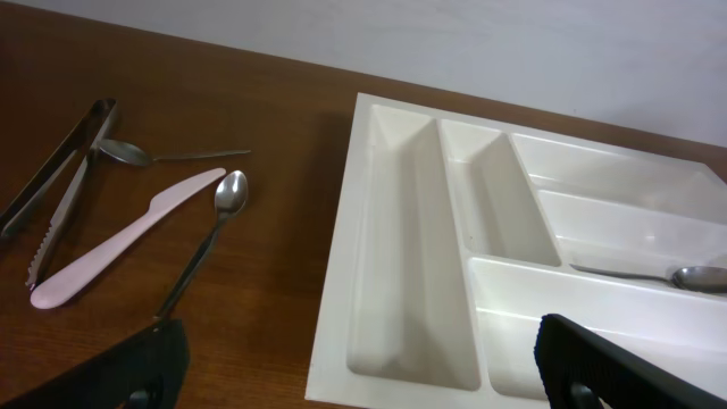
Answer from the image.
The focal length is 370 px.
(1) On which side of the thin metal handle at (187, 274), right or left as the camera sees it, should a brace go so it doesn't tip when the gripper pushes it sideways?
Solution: left
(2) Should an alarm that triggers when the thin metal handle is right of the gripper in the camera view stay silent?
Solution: yes
